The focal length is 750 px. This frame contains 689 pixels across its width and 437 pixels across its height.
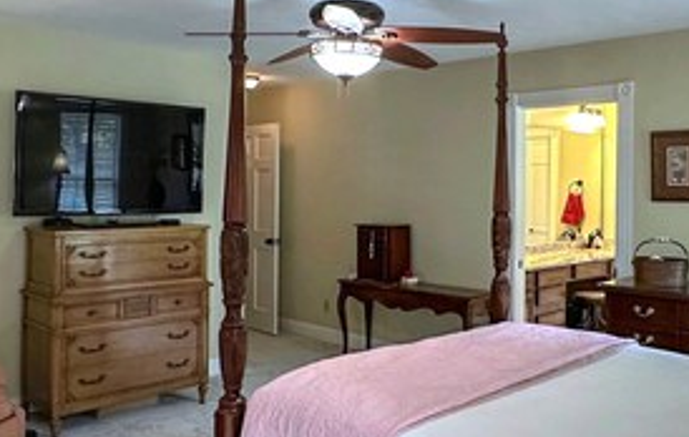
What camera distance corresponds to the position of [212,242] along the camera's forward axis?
5713mm

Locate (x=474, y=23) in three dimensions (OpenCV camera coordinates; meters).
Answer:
(0.77, -1.14, 4.52)

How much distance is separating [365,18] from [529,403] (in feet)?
5.70

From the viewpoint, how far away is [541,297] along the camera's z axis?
608 centimetres

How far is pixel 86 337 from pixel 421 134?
3.08 metres

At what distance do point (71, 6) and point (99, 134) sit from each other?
978 mm

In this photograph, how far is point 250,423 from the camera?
2291mm

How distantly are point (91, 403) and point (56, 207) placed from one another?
1.28 meters

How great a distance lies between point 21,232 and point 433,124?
10.4 ft

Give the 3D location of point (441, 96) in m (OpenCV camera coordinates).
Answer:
(0.77, -0.95, 6.03)

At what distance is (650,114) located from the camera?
482cm

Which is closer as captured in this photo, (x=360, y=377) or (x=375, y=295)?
(x=360, y=377)

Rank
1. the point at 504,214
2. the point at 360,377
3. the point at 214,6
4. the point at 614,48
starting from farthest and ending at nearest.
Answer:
the point at 614,48 > the point at 214,6 > the point at 504,214 > the point at 360,377

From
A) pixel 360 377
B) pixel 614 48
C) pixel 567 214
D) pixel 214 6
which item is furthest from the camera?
pixel 567 214

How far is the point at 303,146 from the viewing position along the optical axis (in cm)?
732

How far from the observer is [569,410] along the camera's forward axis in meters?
2.12

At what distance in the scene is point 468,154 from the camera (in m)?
5.84

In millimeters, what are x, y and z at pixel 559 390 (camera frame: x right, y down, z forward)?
(679, 546, 2329)

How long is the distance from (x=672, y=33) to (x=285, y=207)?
13.1 ft

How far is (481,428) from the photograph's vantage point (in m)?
1.95

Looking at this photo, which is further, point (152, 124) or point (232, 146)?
point (152, 124)

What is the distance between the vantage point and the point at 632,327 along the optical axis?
14.2ft
